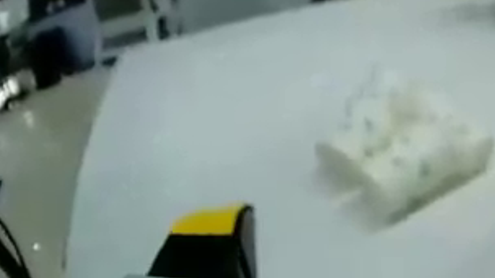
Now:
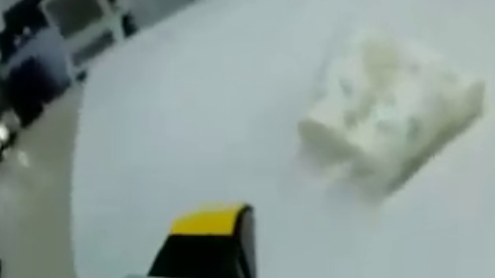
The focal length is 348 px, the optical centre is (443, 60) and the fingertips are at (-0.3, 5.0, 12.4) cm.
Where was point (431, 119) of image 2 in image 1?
[441, 165]
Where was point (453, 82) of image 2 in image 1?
[465, 134]
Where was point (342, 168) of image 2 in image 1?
[353, 194]
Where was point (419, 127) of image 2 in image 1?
[428, 170]
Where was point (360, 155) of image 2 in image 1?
[371, 185]
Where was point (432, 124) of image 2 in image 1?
[440, 169]
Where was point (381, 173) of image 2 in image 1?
[389, 203]
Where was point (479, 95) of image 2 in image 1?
[487, 151]
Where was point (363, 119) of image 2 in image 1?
[380, 154]
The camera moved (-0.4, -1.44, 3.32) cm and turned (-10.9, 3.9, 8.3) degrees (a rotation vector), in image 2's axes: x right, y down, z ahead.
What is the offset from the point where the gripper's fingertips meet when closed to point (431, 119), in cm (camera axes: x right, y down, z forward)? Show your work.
Match in image 1: (441, 165)
Lens distortion: too large to triangulate
Depth ≈ 29.9 cm
Right of the camera = (x - centre x) × depth / focal length = (431 - 443) × 29.9 / 348 = -1.0 cm
Down from the camera = (y - centre y) × depth / focal length = (119 - 60) × 29.9 / 348 = 5.1 cm
Offset = (right, down, depth) - fingertips = (-1.0, 5.1, 29.9) - (-0.3, 5.0, 12.4) = (-0.7, 0.1, 17.5) cm
Is that point where the fingertips would close? no
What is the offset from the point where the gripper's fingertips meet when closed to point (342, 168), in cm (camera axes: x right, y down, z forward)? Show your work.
Match in image 1: (353, 194)
Lens distortion: too large to triangulate
Depth ≈ 31.2 cm
Right of the camera ≈ -9.6 cm
Down from the camera ≈ 10.3 cm
Offset = (right, down, depth) - fingertips = (-9.6, 10.3, 31.2) - (-0.3, 5.0, 12.4) = (-9.3, 5.3, 18.8) cm
Is that point where the fingertips would close? no
